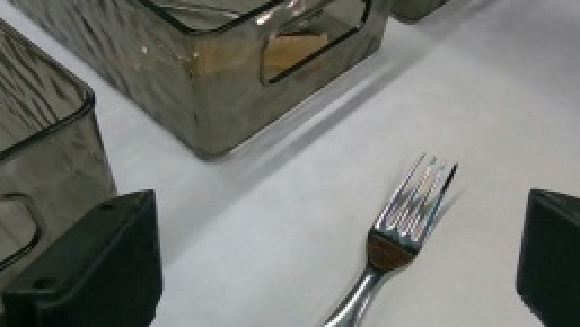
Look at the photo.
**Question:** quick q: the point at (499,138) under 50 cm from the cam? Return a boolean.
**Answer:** True

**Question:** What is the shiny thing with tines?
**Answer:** It's a metal fork.

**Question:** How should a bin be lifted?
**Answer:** By its cut-out handle or rim, keeping it level.

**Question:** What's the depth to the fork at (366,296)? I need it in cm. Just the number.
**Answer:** 20.3

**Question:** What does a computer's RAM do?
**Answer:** It temporarily holds the data and programs the computer is currently using.

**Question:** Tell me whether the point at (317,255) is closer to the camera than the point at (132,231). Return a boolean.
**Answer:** False

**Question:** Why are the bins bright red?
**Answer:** They aren't red; the bins are a see-through smoky grey.

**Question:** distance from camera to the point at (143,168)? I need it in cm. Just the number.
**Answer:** 24.4

